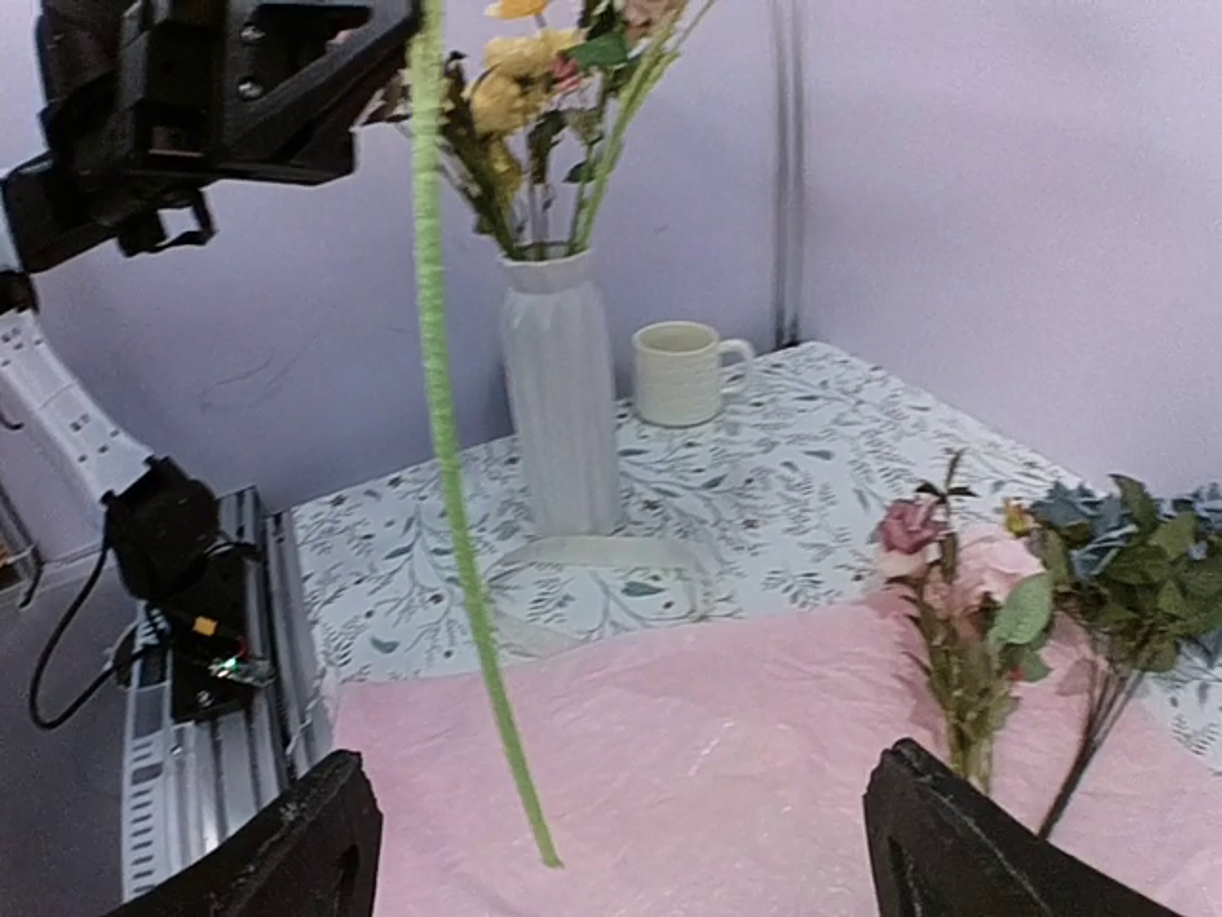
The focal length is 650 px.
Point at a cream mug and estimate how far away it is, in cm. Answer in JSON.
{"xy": [680, 390], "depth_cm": 66.9}
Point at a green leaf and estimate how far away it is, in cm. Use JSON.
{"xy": [1024, 612], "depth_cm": 35.6}
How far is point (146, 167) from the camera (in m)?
0.16
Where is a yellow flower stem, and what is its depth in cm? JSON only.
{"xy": [426, 46], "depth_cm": 15.7}
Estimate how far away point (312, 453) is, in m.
0.67
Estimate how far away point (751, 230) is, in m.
0.81
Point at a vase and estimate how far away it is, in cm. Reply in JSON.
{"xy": [554, 319], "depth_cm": 43.7}
